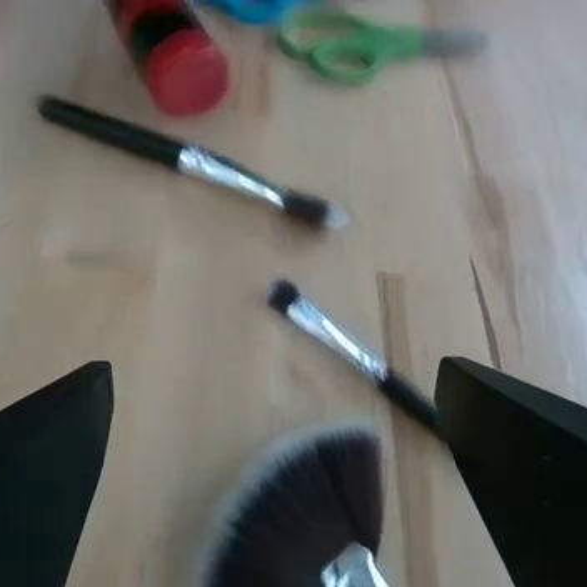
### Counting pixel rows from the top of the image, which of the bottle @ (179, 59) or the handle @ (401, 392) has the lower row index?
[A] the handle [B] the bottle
B

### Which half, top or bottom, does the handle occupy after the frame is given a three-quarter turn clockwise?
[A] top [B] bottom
A

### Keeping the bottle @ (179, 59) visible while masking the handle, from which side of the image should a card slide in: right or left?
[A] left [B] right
B

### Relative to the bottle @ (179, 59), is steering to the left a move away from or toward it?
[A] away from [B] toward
B

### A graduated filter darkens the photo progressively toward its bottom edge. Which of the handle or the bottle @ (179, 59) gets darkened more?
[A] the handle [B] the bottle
A

